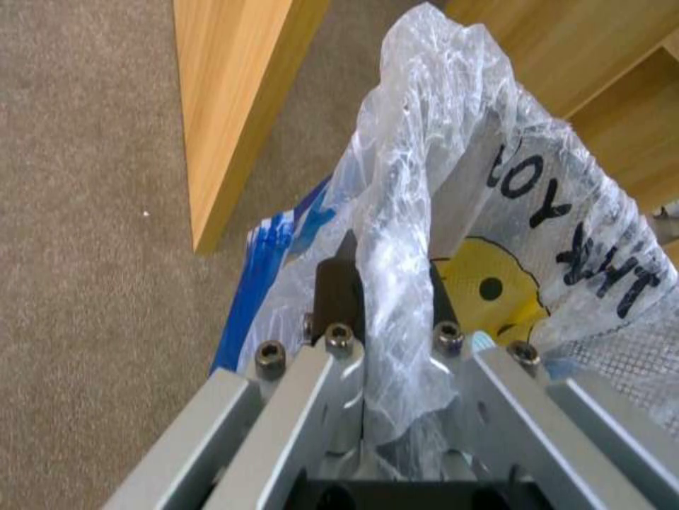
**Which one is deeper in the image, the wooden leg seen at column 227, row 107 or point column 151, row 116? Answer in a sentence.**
Of the two, point column 151, row 116 and the wooden leg seen at column 227, row 107, the farther is point column 151, row 116.

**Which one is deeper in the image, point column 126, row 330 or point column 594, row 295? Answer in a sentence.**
Of the two, point column 594, row 295 and point column 126, row 330, the farther is point column 126, row 330.

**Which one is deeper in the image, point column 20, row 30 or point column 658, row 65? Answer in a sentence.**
Of the two, point column 658, row 65 and point column 20, row 30, the farther is point column 658, row 65.

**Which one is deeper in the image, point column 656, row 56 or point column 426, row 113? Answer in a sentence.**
Of the two, point column 426, row 113 and point column 656, row 56, the farther is point column 656, row 56.

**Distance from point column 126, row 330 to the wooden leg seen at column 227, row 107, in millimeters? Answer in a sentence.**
The straight-line distance between the wooden leg seen at column 227, row 107 and point column 126, row 330 is 231 mm.

